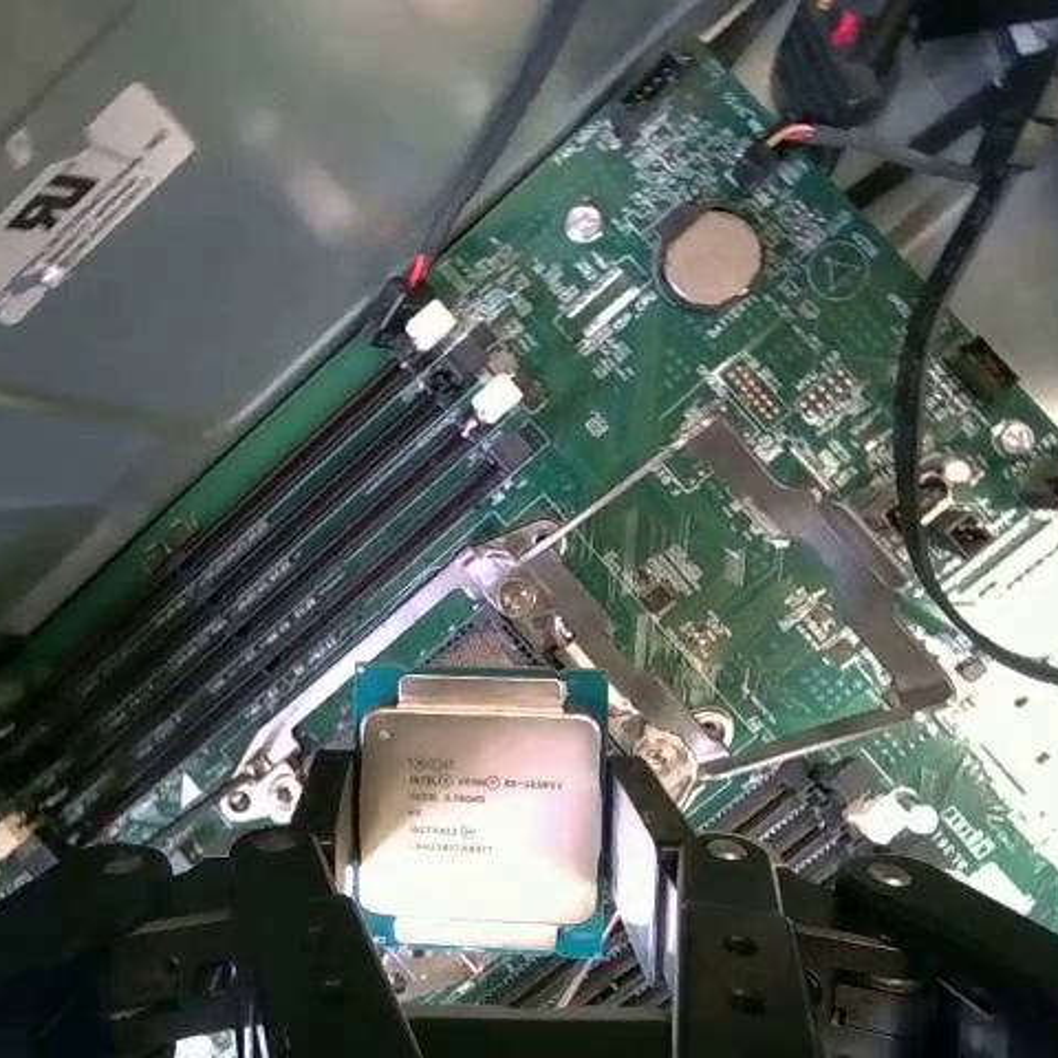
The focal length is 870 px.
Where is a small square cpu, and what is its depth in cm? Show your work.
Position in the image: (481, 772)
Edge pixels: (478, 945), (481, 670)
Size in pixels = sqrt((481 - 478)^2 + (945 - 670)^2) = 275 px
Actual size ≈ 4.3 cm
Depth = focal length * actual size / size in pixels = 870 * 4.3 / 275 = 13.6 cm
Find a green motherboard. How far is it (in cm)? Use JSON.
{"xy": [651, 391], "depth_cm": 19.2}
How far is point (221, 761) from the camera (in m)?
0.208
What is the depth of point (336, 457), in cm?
19.8
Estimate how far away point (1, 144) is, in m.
0.077
